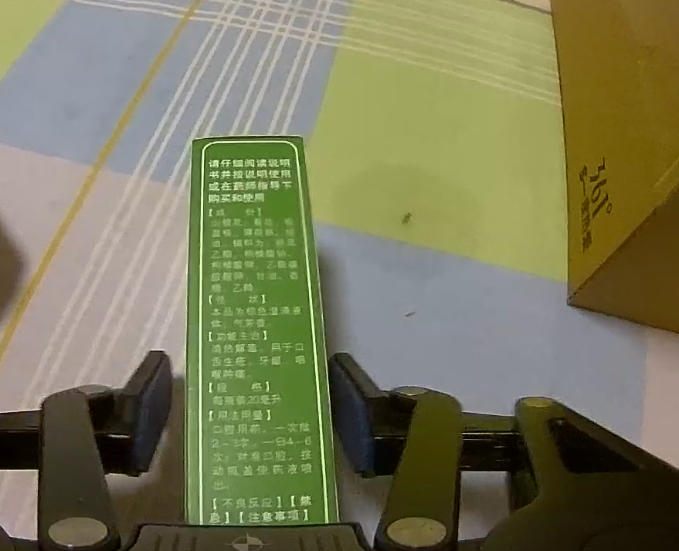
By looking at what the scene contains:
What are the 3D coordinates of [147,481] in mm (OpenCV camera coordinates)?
(-55, 63, 159)

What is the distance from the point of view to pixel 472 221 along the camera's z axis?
219 mm

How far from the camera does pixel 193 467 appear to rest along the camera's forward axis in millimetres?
97

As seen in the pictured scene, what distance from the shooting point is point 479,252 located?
0.212 m

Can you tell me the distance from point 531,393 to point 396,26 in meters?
0.183

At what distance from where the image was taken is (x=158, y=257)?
7.60 inches

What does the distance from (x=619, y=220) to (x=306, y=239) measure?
113 mm

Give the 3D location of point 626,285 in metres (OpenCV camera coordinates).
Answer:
(0.101, 0.005, 0.186)

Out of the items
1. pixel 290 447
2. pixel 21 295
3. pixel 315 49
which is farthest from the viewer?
pixel 315 49

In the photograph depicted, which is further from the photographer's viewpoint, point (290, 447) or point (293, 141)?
point (293, 141)

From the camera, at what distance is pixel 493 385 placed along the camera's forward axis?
0.620 ft

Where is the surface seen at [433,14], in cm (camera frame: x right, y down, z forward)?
(5.2, -13.3, 27.6)

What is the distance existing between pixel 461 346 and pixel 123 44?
19.7 centimetres

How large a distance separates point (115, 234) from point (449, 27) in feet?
0.634

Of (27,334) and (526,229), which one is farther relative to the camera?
(526,229)

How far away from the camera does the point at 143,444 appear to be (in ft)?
0.321

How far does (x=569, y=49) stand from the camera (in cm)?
25.2

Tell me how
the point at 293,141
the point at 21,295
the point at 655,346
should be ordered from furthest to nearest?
the point at 655,346
the point at 21,295
the point at 293,141

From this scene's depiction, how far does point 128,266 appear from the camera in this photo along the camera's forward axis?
190 millimetres

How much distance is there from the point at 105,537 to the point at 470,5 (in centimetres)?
30.3

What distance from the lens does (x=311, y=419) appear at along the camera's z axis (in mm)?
105

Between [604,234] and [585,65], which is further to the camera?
[585,65]

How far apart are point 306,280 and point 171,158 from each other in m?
0.119
